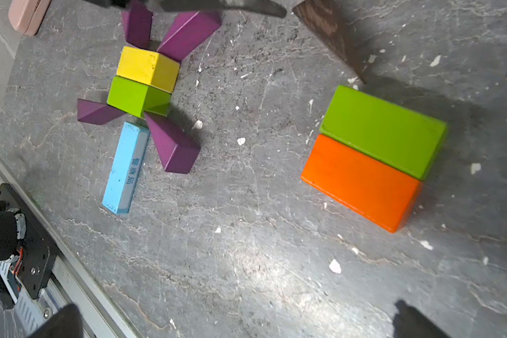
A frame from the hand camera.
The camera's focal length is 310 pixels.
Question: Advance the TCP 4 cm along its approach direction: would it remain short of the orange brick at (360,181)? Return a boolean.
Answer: true

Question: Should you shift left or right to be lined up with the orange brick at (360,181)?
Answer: The answer is right.

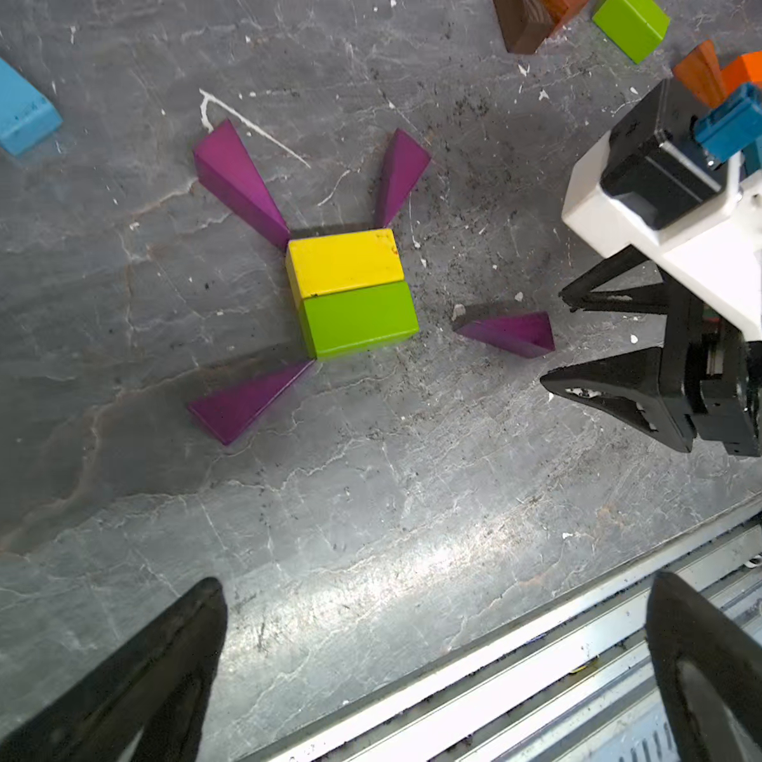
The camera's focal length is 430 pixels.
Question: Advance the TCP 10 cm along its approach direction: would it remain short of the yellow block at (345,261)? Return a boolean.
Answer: true

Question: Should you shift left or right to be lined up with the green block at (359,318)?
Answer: The answer is left.

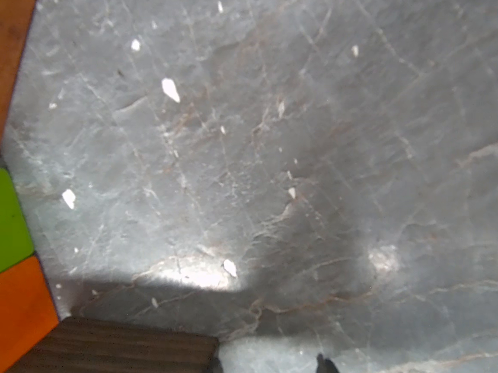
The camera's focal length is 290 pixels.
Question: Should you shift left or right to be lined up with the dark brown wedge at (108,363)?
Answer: The answer is left.

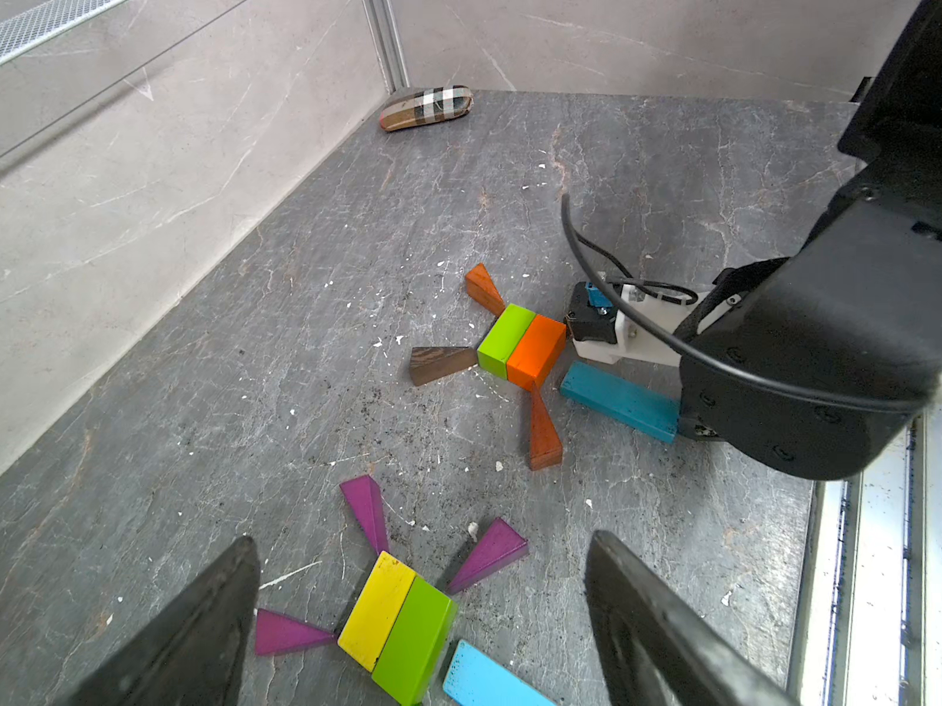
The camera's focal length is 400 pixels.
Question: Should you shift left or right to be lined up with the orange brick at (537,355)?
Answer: The answer is right.

